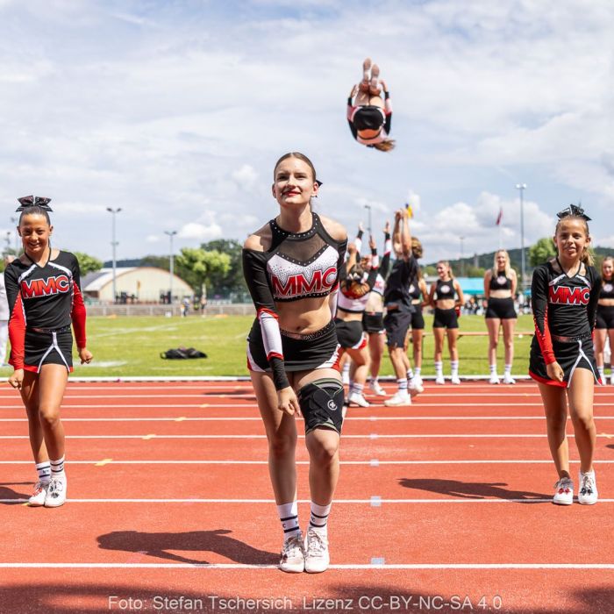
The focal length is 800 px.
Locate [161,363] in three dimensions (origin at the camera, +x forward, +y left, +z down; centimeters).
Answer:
(1861, 337, 131)

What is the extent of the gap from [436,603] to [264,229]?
2.08 metres

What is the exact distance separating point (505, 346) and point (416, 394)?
8.65ft

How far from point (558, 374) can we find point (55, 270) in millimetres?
3692

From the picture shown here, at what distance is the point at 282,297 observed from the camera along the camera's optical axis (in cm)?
429

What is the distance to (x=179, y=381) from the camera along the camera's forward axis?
14.8 m

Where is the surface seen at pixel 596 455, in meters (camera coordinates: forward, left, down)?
(7.57, -2.73, 1.40)

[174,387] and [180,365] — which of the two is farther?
[180,365]

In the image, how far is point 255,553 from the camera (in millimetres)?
4645

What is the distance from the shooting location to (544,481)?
654 centimetres

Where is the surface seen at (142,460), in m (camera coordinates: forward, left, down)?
(7.58, 1.56, 1.46)

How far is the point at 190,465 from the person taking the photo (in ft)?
24.1

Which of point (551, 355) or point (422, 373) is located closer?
point (551, 355)

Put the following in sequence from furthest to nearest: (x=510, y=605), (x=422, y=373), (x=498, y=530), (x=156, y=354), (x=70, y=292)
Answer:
1. (x=156, y=354)
2. (x=422, y=373)
3. (x=70, y=292)
4. (x=498, y=530)
5. (x=510, y=605)

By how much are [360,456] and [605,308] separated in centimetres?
758

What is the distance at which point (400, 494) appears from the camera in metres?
6.11

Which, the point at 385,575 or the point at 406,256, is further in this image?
the point at 406,256

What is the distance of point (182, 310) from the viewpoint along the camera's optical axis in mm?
65688

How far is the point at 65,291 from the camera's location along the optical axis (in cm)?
599

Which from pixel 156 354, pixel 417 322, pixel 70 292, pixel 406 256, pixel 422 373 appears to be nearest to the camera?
pixel 70 292

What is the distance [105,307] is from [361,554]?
72.1 m

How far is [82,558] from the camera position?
4570 millimetres

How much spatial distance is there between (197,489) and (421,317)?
748 cm
